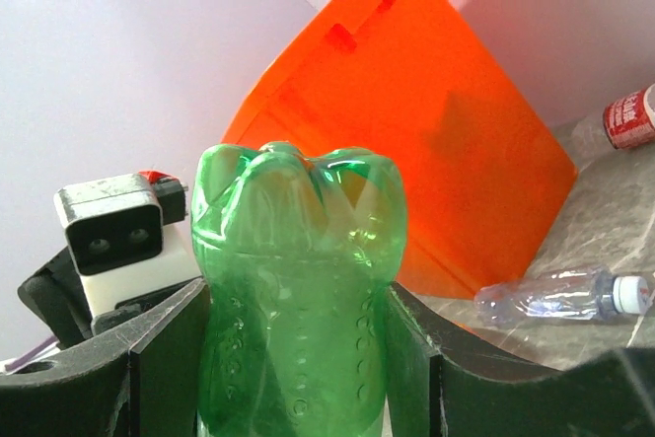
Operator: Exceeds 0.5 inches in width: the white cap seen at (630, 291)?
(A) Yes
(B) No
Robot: (A)
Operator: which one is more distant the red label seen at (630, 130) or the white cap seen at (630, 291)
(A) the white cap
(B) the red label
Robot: (B)
